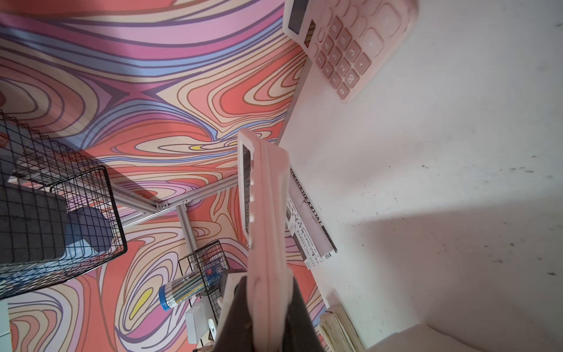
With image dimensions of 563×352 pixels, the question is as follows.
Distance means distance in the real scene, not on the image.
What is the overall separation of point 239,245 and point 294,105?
0.540 metres

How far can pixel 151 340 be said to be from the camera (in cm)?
64.7

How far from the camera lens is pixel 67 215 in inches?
8.84

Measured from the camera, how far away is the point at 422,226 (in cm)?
23.3

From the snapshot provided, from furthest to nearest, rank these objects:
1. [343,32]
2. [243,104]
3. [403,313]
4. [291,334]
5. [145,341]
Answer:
[145,341] → [243,104] → [403,313] → [343,32] → [291,334]

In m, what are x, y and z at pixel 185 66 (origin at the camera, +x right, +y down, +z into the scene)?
(-0.128, -0.150, 0.291)

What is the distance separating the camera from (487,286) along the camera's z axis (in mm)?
189

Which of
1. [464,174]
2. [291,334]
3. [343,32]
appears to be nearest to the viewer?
[291,334]

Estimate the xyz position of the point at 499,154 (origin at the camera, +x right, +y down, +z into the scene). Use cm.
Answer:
(17.5, -1.6, 15.1)

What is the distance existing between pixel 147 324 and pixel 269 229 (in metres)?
0.840

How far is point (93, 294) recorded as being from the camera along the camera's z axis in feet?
2.148

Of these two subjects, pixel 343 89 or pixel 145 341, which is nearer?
pixel 343 89

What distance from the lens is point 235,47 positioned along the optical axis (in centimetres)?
29.5

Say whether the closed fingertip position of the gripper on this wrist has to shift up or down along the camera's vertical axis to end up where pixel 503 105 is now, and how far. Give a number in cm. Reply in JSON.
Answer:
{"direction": "up", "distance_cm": 9.8}

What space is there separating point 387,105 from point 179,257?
2.540ft

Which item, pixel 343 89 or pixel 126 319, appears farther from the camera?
pixel 126 319

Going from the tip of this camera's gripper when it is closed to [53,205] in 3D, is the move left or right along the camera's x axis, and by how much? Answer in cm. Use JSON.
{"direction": "left", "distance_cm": 23.3}

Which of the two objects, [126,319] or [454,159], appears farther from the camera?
[126,319]

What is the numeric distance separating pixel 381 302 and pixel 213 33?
0.496 meters

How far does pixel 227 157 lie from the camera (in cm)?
63.9

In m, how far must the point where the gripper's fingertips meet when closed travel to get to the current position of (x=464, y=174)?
0.198

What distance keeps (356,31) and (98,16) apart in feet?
0.890

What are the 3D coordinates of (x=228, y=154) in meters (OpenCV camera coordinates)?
(-0.136, -0.063, 0.617)

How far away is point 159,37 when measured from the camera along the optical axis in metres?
0.243

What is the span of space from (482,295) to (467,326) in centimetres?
5.4

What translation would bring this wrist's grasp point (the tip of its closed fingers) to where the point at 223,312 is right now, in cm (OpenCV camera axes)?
(-5.9, 10.2, 14.2)

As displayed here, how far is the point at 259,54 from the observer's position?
0.322 meters
